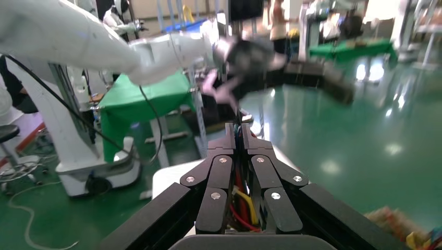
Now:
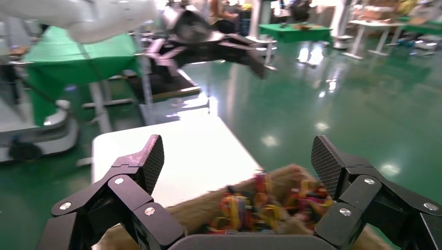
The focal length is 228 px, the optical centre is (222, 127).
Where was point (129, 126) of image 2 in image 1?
[185, 159]
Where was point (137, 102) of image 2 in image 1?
[192, 135]
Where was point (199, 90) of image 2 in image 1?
[253, 119]
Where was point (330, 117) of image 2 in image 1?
[405, 139]
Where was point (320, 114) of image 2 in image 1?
[389, 136]
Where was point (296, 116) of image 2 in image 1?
[361, 139]
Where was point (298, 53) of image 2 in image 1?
[355, 72]
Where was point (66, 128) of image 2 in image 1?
[131, 163]
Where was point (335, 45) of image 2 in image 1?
[399, 58]
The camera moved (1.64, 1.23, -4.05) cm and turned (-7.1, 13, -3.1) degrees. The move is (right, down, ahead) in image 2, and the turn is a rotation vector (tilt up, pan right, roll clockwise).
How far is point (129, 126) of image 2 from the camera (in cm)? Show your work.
Same point in image 1: (185, 159)
Lens distortion: small
Corrected for the turn = (185, 159) rotated by (7.1, -13, 3.1) degrees = (128, 128)
Parallax in y = 128 - 126 = 2 px, too small to triangulate
Estimated depth ~ 229.2 cm
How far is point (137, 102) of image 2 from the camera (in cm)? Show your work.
Same point in image 1: (192, 135)
Lens distortion: small
Corrected for the turn = (192, 135) rotated by (7.1, -13, 3.1) degrees = (137, 103)
Parallax in y = 103 - 102 = 1 px, too small to triangulate
Estimated depth ~ 269.4 cm
